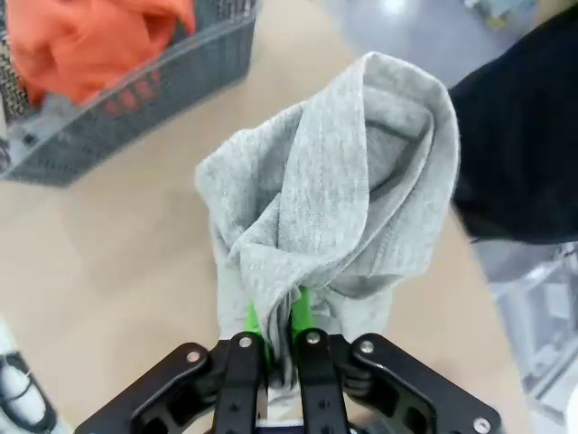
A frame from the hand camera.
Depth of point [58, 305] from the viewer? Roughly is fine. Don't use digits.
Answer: thirteen inches
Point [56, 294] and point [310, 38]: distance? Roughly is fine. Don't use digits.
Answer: eighteen inches
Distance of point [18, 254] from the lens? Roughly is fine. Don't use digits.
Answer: thirteen inches
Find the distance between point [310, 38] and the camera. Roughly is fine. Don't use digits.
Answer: fifteen inches
